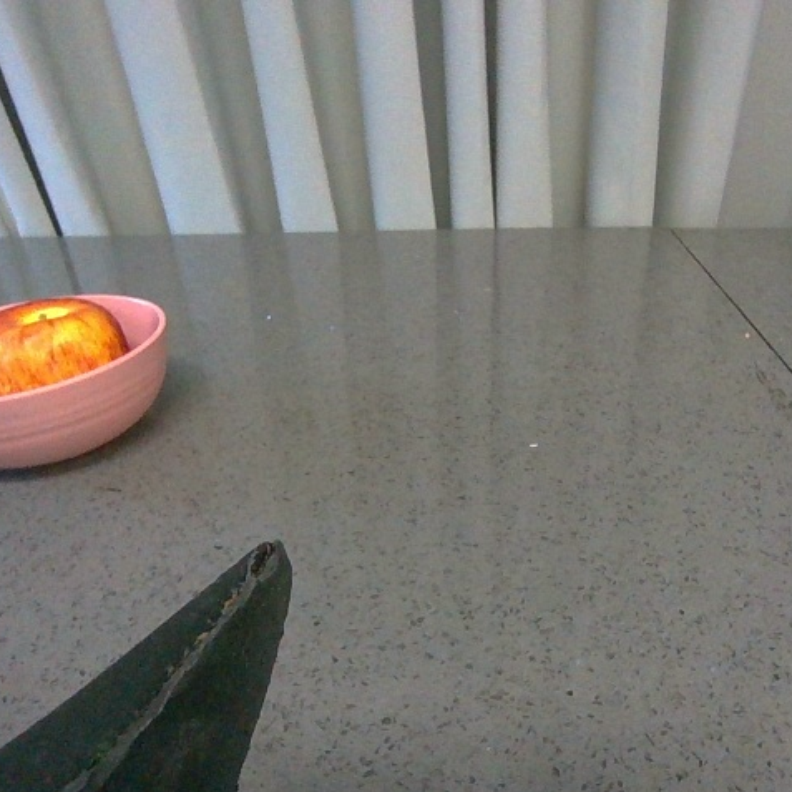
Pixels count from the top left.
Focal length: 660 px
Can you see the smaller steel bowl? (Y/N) N
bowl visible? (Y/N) Y
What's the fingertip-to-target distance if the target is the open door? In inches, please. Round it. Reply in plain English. I don't see the open door anywhere in the frame.
